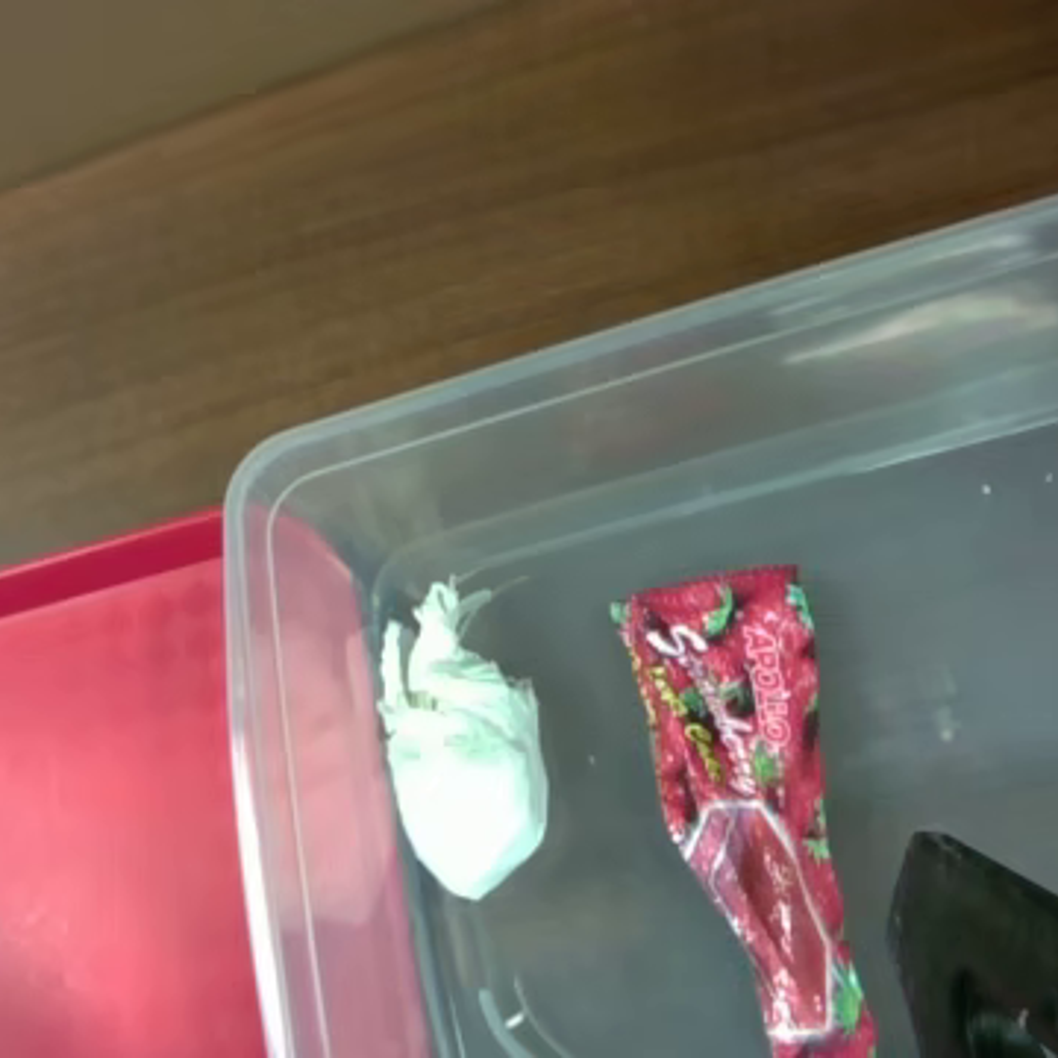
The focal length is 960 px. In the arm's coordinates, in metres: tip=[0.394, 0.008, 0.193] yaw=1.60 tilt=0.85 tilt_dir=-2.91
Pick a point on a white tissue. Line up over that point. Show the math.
White tissue: at (459, 709)
Spot straight below the gripper: (596, 909)
Gap right in the picture ≈ -0.033 m
Gap up in the picture ≈ 0.053 m
Picture right, in the arm's axes = (cos(yaw), sin(yaw)) = (cos(1.60), sin(1.60)) = (-0.029, 1.000)
Picture up, in the arm's axes = (-sin(yaw), cos(yaw)) = (-1.000, -0.029)
Move = gap right * picture right + gap up * picture up = -0.033 * (-0.029, 1.000) + 0.053 * (-1.000, -0.029) = (-0.052, -0.035) m
Target = tip + move = (0.394, 0.008) + (-0.052, -0.035) = (0.342, -0.027) m
Length of the move = sqrt((-0.052)^2 + (-0.035)^2) = 0.063 m
Lined up before the move (within 0.02 m)? 0.063 >= 0.02, so no
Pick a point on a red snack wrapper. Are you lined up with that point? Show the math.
Red snack wrapper: at (721, 633)
Spot straight below the gripper: (596, 909)
Gap right in the picture ≈ 0.042 m
Gap up in the picture ≈ 0.076 m
Picture right, in the arm's axes = (cos(yaw), sin(yaw)) = (cos(1.60), sin(1.60)) = (-0.029, 1.000)
Picture up, in the arm's axes = (-sin(yaw), cos(yaw)) = (-1.000, -0.029)
Move = gap right * picture right + gap up * picture up = 0.042 * (-0.029, 1.000) + 0.076 * (-1.000, -0.029) = (-0.077, 0.040) m
Target = tip + move = (0.394, 0.008) + (-0.077, 0.040) = (0.317, 0.048) m
Length of the move = sqrt((-0.077)^2 + 0.040^2) = 0.087 m
Lined up (within 0.02 m)? 0.087 >= 0.02, so no
